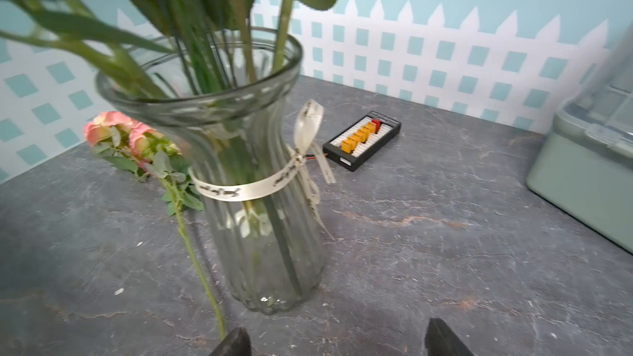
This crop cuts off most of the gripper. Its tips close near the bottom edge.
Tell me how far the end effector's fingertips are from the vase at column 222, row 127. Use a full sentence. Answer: The gap from the gripper tips to the vase at column 222, row 127 is around 10.8 cm.
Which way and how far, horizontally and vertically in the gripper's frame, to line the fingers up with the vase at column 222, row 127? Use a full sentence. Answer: The in-plane displacement from the gripper axis to the vase at column 222, row 127 amounts to 5.7 cm left and 6.5 cm up.
